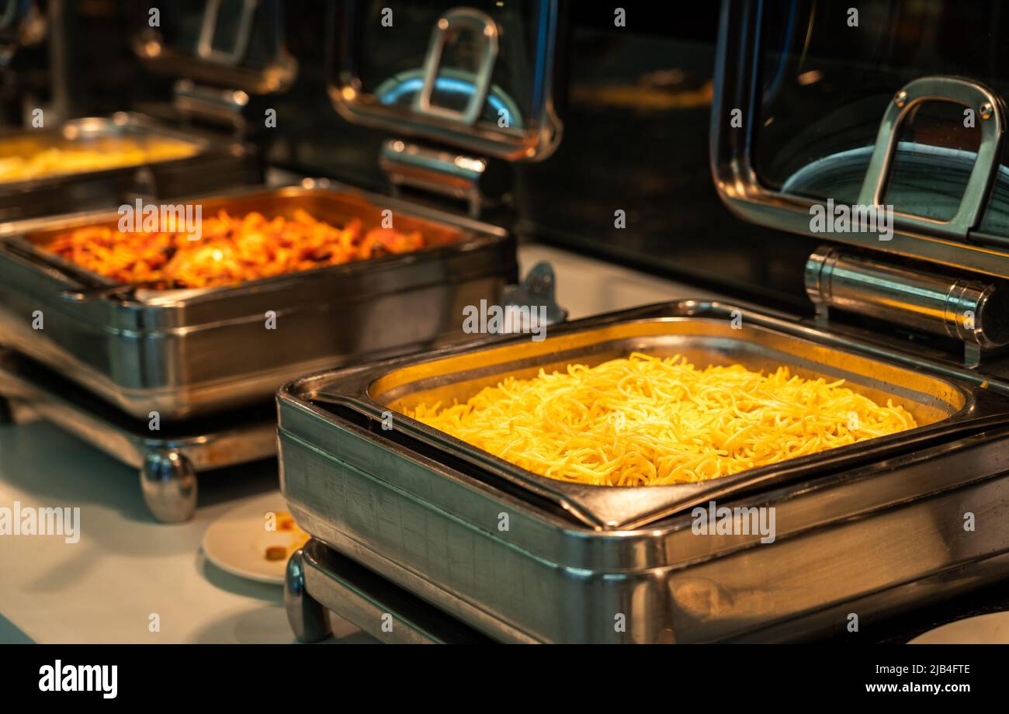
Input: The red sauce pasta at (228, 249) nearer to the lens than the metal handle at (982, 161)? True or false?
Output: false
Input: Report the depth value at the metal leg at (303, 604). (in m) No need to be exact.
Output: 1.5 m
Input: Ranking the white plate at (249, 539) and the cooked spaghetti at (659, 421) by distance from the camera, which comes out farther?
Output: the white plate
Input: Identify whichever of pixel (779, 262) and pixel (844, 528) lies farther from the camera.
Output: pixel (779, 262)
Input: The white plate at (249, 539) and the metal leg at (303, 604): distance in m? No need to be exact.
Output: 0.2 m
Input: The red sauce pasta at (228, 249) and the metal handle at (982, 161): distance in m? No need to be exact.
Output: 0.8 m
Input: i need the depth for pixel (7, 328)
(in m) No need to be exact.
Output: 2.0 m
